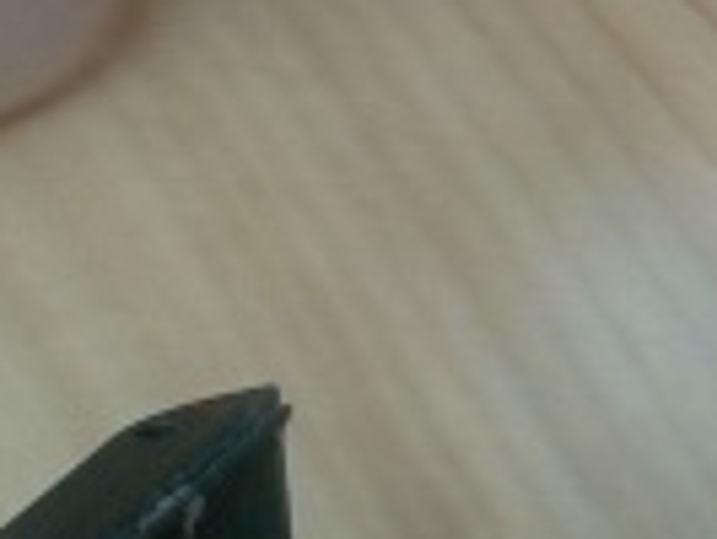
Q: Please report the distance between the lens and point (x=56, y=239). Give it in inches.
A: ~6.5 inches
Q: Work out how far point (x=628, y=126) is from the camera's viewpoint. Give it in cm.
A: ~16.3 centimeters
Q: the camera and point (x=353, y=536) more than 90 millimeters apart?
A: yes
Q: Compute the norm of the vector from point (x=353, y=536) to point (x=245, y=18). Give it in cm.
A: ~7.8 centimeters
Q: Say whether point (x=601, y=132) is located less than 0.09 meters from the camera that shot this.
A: no
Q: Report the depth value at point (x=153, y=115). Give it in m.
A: ~0.172 meters
